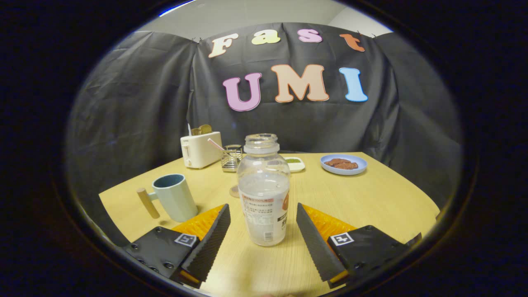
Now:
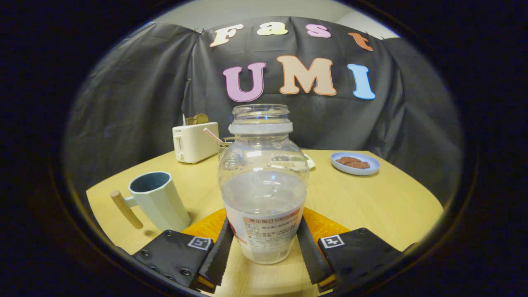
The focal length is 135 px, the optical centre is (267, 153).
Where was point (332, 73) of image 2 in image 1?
[324, 79]
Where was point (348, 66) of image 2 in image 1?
[339, 70]
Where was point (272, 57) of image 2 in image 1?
[266, 67]
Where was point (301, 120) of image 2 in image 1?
[296, 126]
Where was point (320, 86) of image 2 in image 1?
[313, 92]
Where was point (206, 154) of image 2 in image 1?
[211, 160]
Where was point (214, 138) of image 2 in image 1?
[217, 147]
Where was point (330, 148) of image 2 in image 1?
[324, 150]
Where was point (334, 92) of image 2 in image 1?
[326, 97]
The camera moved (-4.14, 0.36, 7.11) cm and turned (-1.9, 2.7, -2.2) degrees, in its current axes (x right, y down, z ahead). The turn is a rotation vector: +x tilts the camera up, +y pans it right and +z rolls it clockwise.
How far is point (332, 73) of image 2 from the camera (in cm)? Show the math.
Match in image 1: (324, 79)
Lens distortion: too large to triangulate
Depth ≈ 59.9 cm
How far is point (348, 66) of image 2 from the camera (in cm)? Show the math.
Match in image 1: (339, 70)
Lens distortion: too large to triangulate
Depth ≈ 54.7 cm
